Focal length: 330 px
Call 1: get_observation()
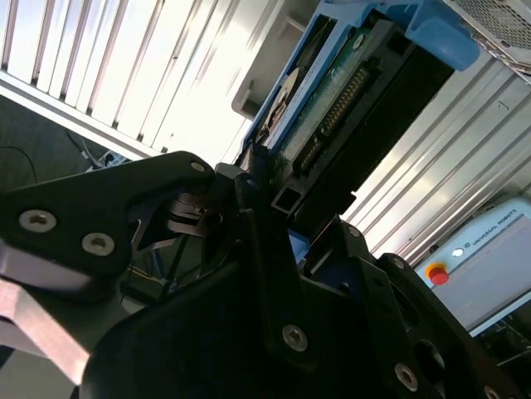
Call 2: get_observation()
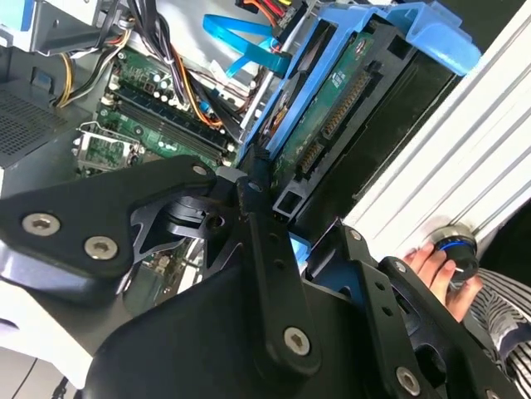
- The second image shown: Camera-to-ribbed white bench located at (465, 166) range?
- 417 mm
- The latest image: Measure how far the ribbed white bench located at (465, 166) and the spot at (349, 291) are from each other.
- 397 mm
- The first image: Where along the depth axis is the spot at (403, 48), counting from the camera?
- 95 mm
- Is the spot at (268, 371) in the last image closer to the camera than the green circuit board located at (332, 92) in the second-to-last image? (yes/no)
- Yes
